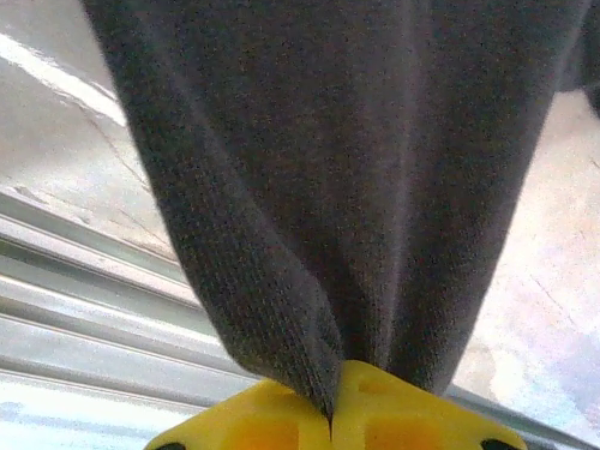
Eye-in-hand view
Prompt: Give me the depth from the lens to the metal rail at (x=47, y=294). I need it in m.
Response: Around 0.182m.

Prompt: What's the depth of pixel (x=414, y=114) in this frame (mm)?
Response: Its depth is about 169mm.

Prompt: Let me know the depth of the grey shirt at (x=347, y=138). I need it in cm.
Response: Around 16.0cm.

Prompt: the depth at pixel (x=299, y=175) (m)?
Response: About 0.162m from the camera.

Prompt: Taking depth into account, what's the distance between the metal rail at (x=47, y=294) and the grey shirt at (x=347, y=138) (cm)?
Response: ~12.6cm

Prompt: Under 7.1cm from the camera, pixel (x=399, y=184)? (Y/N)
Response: N

